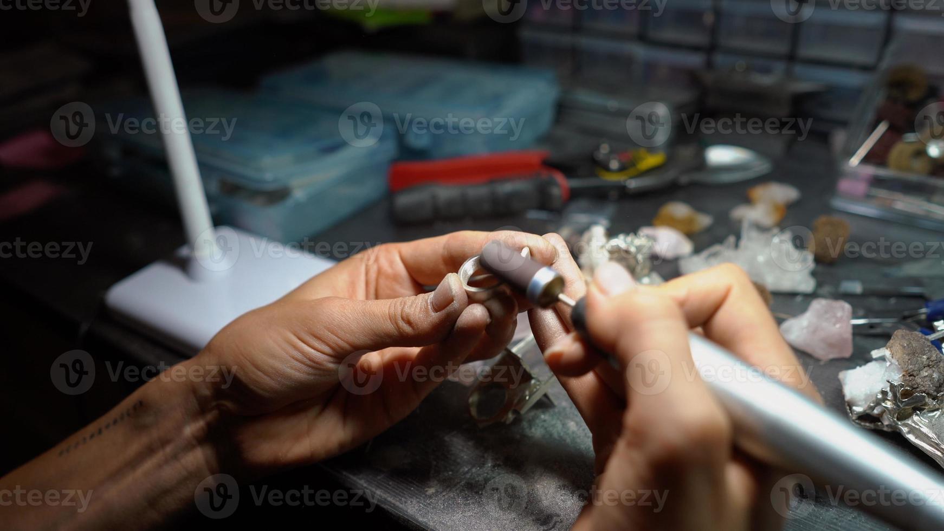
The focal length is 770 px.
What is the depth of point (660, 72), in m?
0.623
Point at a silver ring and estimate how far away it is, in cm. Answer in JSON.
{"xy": [471, 273], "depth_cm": 31.2}
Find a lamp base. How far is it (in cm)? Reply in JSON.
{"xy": [211, 294], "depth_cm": 42.5}
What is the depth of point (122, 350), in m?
0.425
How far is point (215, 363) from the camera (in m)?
0.346
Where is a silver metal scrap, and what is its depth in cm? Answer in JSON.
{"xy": [512, 383], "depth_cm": 36.0}
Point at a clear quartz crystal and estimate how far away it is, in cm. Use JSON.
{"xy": [761, 259], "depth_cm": 42.6}
